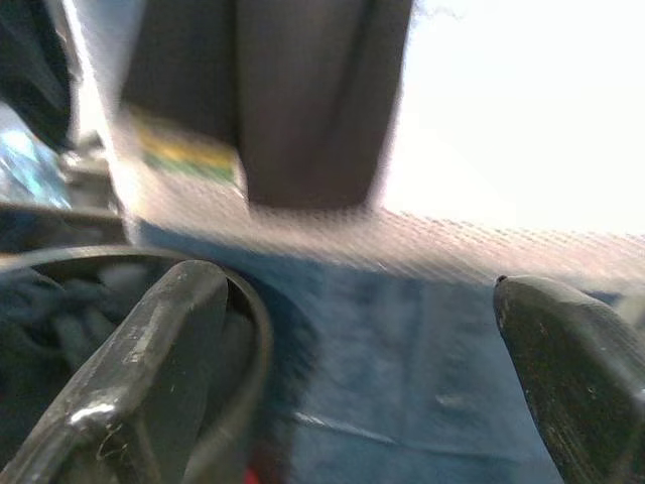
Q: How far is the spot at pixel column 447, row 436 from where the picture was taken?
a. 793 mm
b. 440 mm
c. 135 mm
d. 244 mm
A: b.
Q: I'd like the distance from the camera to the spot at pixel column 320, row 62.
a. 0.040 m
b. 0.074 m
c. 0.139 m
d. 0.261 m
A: d.
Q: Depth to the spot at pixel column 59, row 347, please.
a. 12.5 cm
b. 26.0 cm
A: b.
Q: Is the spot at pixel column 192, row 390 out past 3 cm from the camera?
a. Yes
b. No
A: a.
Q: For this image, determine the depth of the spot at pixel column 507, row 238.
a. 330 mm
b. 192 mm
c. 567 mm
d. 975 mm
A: a.
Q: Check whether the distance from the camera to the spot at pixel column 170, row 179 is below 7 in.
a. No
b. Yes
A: a.
